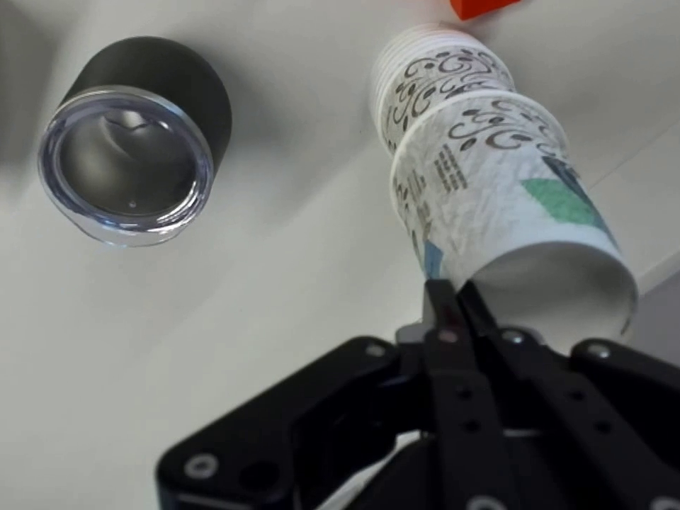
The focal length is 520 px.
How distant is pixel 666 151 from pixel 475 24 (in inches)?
8.26

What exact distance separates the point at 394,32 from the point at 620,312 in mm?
250

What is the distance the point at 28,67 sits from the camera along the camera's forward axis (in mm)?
340

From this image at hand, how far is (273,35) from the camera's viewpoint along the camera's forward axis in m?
0.344

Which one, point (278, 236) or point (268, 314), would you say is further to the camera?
point (268, 314)

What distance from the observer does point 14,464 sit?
57.7 cm

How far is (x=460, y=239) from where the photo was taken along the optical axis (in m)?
0.175

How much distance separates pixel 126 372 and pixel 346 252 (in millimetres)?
252

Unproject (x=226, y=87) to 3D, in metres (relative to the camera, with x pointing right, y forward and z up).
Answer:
(-0.078, 0.361, 0.115)

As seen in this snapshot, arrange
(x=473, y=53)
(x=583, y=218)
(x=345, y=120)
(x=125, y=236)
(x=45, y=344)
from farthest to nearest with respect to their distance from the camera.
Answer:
(x=45, y=344) > (x=345, y=120) > (x=473, y=53) > (x=125, y=236) > (x=583, y=218)

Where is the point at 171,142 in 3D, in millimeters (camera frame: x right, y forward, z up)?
(-84, 263, 56)

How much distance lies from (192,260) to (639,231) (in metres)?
0.407

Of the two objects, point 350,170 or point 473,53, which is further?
point 350,170

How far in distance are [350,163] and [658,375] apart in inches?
12.49

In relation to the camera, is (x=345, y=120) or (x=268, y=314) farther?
(x=268, y=314)

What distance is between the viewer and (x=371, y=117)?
15.03 inches

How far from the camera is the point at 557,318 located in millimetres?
184

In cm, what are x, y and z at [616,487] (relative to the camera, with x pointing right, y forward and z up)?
(3.9, 7.2, -3.3)

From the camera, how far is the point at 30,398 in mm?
519

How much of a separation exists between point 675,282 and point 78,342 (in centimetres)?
49.8

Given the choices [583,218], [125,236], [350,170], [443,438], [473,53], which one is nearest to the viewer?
[443,438]

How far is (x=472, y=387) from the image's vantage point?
0.325 ft

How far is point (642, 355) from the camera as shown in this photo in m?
0.117
